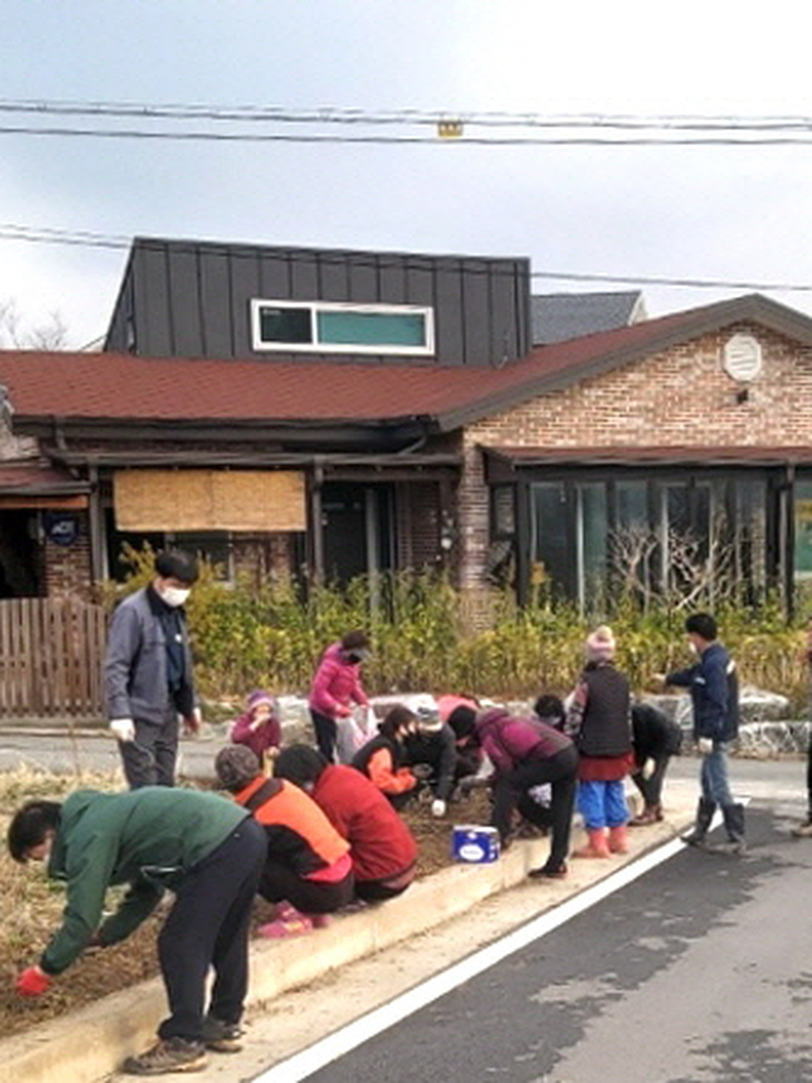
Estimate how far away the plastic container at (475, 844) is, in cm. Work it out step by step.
Edges: (449, 844), (499, 844)
Real span ≈ 29.9 cm
Span in pixels = 499 − 449 = 50 px
Focal length ≈ 1220 px
Distance from the camera = focal length × real span / span in pixels = 1220 × 29.9 / 50 = 729.6 cm
